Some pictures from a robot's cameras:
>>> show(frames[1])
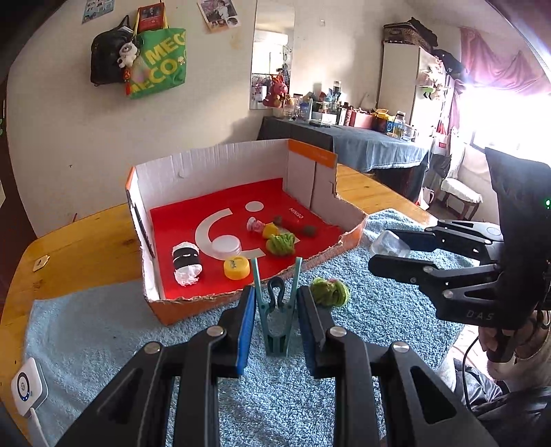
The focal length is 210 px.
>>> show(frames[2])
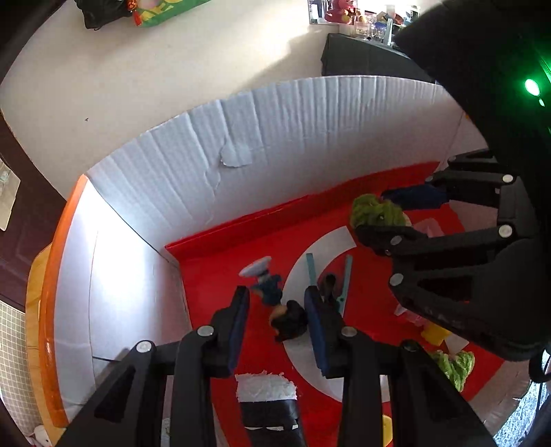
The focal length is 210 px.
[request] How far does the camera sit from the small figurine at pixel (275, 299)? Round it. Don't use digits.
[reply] Thirteen centimetres
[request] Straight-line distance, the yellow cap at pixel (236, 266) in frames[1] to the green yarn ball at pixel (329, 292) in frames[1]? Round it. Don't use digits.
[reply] Eleven centimetres
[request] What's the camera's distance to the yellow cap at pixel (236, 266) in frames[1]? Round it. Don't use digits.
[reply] Twenty-three centimetres
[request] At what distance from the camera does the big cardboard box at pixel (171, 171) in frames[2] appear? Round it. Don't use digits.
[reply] Ten centimetres
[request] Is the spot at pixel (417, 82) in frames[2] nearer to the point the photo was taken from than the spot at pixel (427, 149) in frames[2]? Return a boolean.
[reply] True
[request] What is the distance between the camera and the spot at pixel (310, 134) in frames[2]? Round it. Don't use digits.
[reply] Twelve centimetres
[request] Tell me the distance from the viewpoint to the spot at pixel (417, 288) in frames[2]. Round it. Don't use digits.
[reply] Seven centimetres
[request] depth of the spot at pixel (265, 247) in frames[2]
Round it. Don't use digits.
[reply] Sixteen centimetres
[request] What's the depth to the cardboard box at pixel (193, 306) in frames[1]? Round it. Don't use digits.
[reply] Eighteen centimetres
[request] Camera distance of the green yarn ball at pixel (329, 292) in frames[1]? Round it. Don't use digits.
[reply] Twenty centimetres
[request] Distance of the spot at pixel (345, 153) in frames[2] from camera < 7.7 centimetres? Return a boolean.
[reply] False
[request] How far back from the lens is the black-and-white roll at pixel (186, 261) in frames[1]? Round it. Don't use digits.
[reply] Twenty-three centimetres
